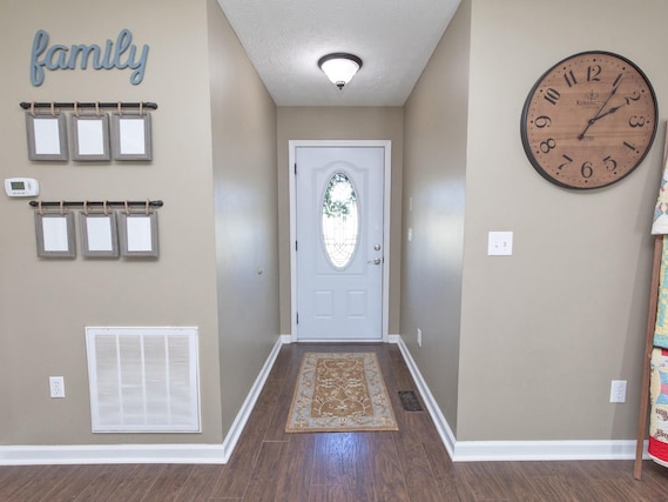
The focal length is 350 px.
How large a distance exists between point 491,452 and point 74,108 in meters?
2.83

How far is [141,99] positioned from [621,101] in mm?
2401

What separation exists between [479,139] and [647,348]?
1.37m

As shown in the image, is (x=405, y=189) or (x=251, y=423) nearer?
(x=251, y=423)

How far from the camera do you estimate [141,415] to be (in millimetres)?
1936

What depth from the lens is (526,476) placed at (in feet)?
5.86

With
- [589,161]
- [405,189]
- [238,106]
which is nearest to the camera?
[589,161]

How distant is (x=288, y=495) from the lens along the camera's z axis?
1.70 meters

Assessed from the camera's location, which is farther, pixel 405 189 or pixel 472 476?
pixel 405 189

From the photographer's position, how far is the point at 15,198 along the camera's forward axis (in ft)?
6.01

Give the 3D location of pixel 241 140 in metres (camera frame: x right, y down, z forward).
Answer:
(-0.61, -0.73, 2.31)

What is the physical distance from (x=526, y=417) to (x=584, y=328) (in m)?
0.58

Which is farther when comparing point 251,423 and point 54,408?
point 251,423

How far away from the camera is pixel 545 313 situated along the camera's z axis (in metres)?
1.84

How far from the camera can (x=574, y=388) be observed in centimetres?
188

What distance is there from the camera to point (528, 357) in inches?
73.4

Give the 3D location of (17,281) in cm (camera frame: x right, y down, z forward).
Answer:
(-166, 16, 188)

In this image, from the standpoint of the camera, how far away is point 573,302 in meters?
1.83

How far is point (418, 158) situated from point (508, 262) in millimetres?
1344

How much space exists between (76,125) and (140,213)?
1.72 feet

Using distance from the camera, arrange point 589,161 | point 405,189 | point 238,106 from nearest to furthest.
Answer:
point 589,161 < point 238,106 < point 405,189

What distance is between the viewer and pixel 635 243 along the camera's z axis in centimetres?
179

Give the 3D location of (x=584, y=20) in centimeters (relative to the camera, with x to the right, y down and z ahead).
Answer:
(124, -114, 169)
